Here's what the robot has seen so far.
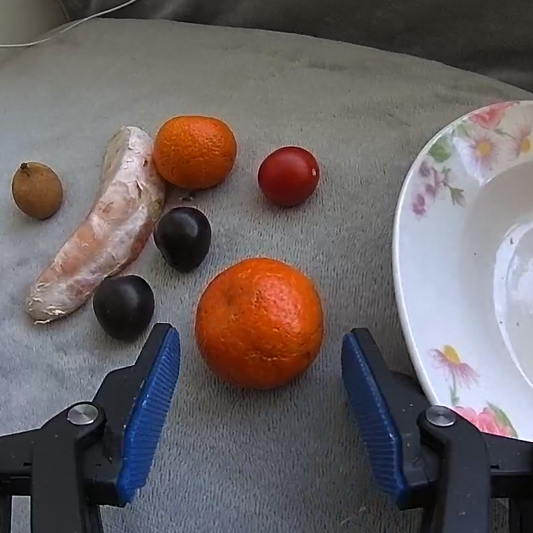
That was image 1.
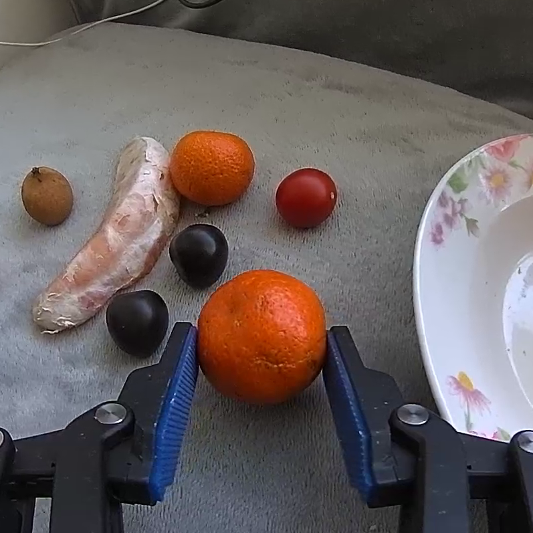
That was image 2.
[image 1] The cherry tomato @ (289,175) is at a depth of 16.3 cm.
